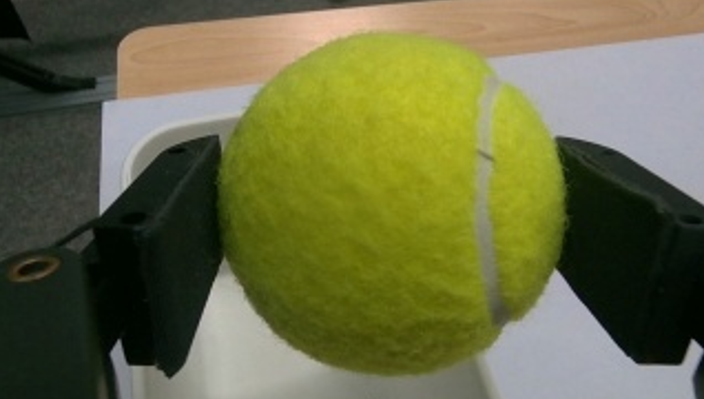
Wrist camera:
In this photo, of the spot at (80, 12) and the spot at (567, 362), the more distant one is the spot at (80, 12).
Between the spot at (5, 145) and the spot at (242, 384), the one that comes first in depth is the spot at (242, 384).
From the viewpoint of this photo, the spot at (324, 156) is 2.5in away.
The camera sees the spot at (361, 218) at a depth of 2.5in.
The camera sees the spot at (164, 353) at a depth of 3.0in.
